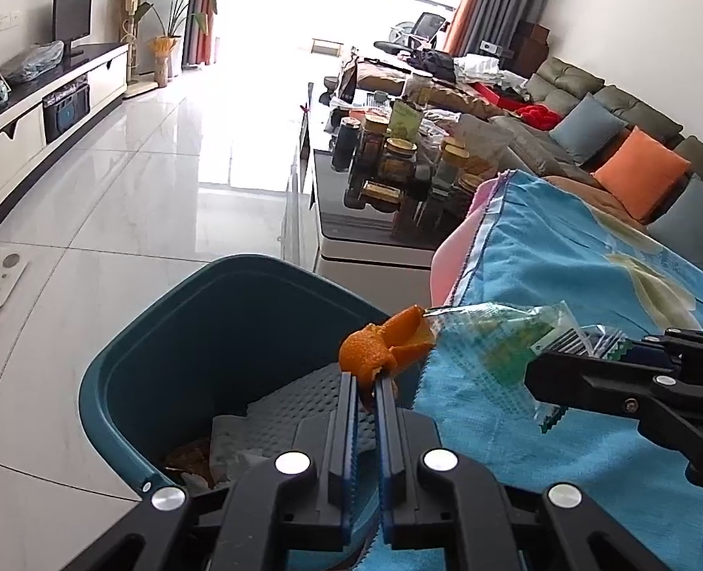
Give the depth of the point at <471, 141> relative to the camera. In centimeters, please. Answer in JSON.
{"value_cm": 107.4}
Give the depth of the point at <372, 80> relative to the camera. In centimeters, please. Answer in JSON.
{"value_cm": 203.3}
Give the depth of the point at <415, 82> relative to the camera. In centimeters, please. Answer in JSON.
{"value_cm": 163.9}
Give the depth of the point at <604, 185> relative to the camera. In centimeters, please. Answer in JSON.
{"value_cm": 171.3}
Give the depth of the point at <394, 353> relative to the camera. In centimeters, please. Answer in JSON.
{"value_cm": 13.6}
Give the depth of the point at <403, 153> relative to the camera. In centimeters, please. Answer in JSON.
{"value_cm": 103.2}
